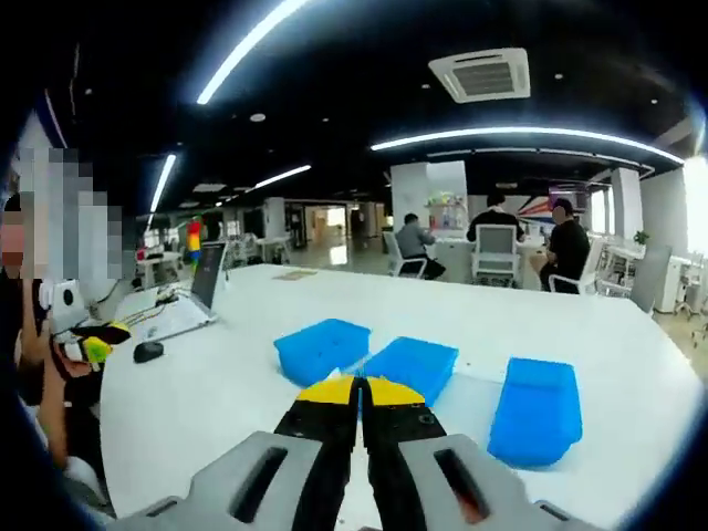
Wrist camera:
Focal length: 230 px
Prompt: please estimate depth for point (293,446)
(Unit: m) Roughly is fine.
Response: Approximately 0.05 m.

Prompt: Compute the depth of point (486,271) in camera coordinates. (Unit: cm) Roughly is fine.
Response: Maybe 221 cm.

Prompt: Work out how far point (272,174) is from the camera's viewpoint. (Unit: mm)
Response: It's roughly 4520 mm from the lens.

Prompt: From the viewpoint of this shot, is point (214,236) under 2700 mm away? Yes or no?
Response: no

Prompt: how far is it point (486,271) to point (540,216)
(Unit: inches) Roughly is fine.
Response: Around 129 in, point to point.

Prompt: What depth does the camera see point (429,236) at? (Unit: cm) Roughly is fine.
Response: Looks like 293 cm.

